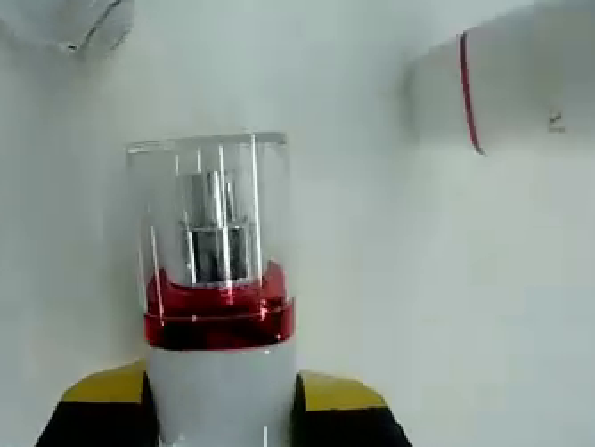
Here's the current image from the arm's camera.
The photo places the spot at pixel (x=223, y=132) at a depth of 4 inches.
The depth of the spot at pixel (x=173, y=389) is 3 inches.
Between the spot at pixel (x=150, y=134) and the spot at pixel (x=419, y=52), the one closer to the camera is the spot at pixel (x=150, y=134).
The photo places the spot at pixel (x=130, y=300) at a depth of 4 inches.
Depth comparison of the spot at pixel (x=72, y=79) and the spot at pixel (x=341, y=50): the farther is the spot at pixel (x=341, y=50).
Measured point to point, the spot at pixel (x=341, y=50) and the spot at pixel (x=72, y=79) are 3 inches apart.
